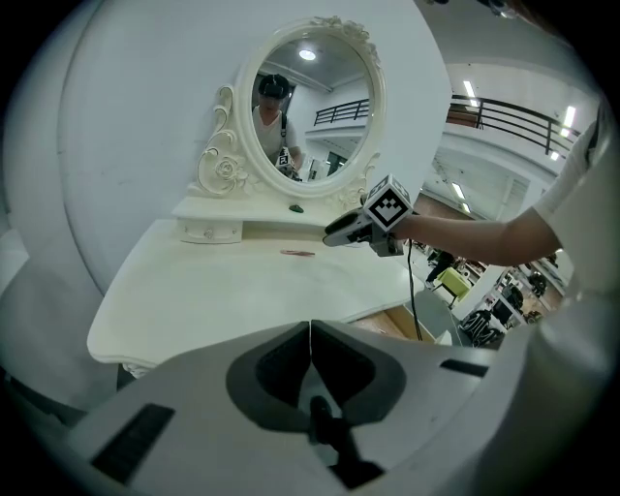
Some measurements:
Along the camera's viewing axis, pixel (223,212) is 343 mm out.
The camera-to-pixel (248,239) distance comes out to 435 mm.
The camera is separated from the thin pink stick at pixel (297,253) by 456 mm.
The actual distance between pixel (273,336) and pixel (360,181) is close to 663 mm.
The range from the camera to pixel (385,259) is 630 mm.
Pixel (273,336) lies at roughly 80 mm from the camera.
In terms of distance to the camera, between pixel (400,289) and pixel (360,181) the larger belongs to pixel (360,181).
